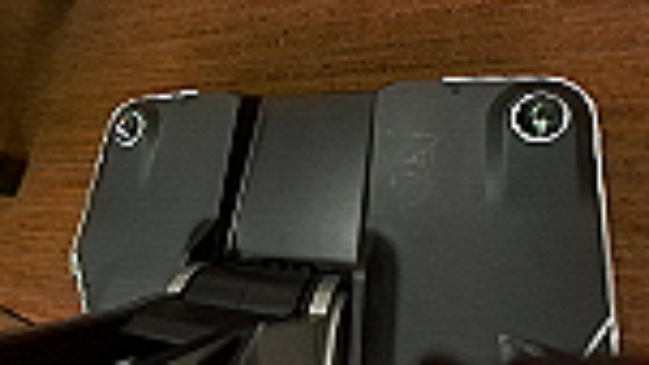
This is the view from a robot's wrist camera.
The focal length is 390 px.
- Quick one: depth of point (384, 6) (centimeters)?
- about 73.6 cm
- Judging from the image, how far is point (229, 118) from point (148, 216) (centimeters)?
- about 17.3 cm
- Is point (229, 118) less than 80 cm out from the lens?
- yes
